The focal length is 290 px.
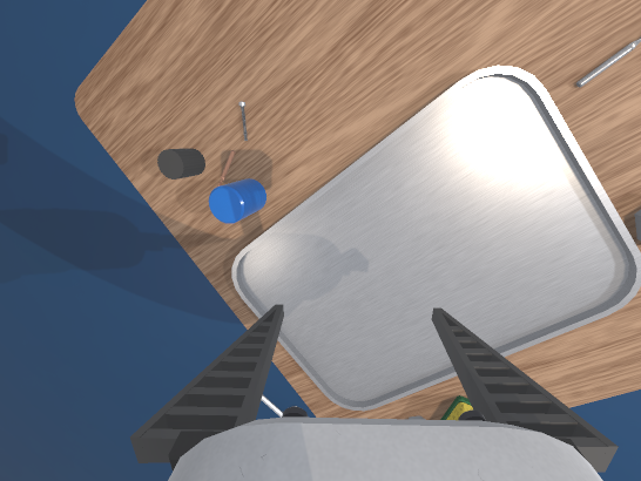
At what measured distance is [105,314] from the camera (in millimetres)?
340

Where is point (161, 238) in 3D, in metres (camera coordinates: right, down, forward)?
(-0.149, -0.002, 0.285)

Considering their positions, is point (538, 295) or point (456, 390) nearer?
point (538, 295)

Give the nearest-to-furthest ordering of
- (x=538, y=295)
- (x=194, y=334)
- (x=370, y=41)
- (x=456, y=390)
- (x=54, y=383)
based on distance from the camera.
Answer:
(x=370, y=41), (x=538, y=295), (x=456, y=390), (x=194, y=334), (x=54, y=383)

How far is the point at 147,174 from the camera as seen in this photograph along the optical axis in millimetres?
263

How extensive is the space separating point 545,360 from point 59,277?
0.48m

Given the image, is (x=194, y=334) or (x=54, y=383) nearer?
(x=194, y=334)

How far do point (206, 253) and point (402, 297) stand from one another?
0.592 feet

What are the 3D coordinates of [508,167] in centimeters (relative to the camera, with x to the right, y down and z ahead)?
(12.6, -4.9, 18.7)

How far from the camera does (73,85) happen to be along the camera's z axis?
0.832ft

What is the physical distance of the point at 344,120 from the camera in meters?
0.21

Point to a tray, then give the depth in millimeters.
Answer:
[446, 238], 213 millimeters

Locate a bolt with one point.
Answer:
(243, 119)

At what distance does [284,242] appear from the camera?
248 mm

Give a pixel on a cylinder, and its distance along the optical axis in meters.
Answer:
(237, 200), 0.204 meters

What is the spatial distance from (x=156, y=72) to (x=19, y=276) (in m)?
0.30

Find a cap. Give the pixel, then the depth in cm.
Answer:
[181,163], 22.1 cm

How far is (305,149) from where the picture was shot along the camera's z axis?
0.22m

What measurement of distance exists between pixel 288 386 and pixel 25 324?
33.9cm

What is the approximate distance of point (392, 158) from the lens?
20.4cm

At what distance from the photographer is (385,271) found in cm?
23.4
